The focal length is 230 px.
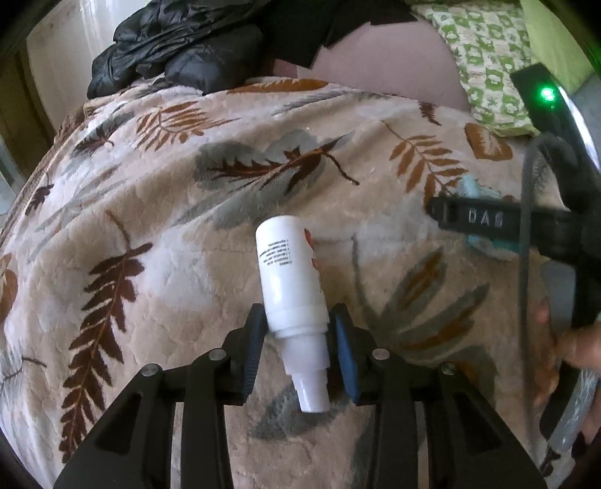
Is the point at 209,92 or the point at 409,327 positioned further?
the point at 209,92

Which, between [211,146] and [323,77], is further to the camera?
[323,77]

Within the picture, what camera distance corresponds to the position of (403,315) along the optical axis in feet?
0.39

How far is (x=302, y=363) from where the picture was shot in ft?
0.31

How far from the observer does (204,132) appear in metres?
0.23

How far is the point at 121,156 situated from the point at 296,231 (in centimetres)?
27.2

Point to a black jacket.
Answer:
[181, 48]

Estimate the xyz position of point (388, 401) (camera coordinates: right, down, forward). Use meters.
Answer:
(0.026, 0.044, 0.054)

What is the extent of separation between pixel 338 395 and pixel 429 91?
0.49 meters

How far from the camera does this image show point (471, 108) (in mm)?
300

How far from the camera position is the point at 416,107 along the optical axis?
0.940 ft

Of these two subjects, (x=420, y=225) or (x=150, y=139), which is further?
(x=150, y=139)

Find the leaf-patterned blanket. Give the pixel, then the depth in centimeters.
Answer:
(169, 245), 12.8 centimeters

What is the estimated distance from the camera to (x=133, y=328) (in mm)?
105

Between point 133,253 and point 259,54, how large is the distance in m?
0.36

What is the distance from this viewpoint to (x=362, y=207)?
158 millimetres

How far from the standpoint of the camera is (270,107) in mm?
251

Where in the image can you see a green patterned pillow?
[487, 56]

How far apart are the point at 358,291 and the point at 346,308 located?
19mm

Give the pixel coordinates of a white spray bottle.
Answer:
[289, 271]

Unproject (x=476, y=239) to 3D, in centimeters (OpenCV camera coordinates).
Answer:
(13.0, -0.9, 13.4)
